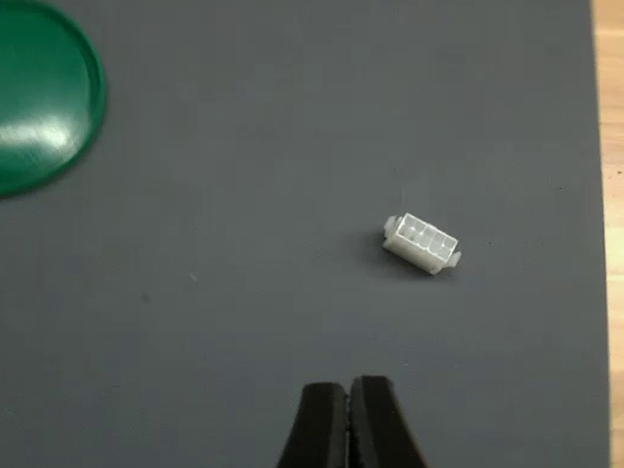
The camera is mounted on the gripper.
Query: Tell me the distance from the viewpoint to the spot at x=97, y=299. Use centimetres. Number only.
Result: 29.1
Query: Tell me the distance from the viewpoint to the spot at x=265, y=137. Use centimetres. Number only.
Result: 31.2
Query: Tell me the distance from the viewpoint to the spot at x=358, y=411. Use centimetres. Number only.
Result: 15.7
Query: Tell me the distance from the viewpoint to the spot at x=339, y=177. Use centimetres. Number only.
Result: 30.9
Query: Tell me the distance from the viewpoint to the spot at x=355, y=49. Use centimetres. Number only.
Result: 32.5
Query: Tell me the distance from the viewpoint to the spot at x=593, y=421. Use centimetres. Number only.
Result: 28.7
